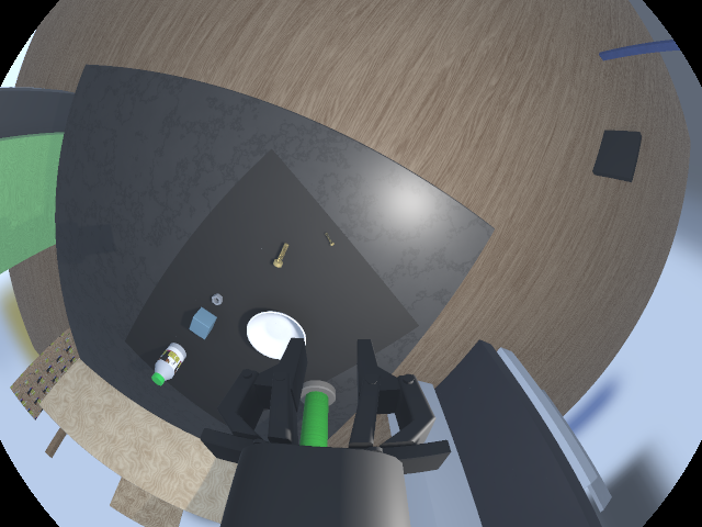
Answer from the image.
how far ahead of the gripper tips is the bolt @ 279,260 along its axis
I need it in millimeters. 271mm.
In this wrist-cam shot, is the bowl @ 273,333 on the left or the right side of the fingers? Left.
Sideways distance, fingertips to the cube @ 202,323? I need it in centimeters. 27.7cm to the left.
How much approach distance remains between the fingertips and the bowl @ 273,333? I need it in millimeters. 277mm.
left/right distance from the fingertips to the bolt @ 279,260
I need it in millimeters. 109mm to the left.
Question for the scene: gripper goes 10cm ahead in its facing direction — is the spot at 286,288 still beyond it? Yes.
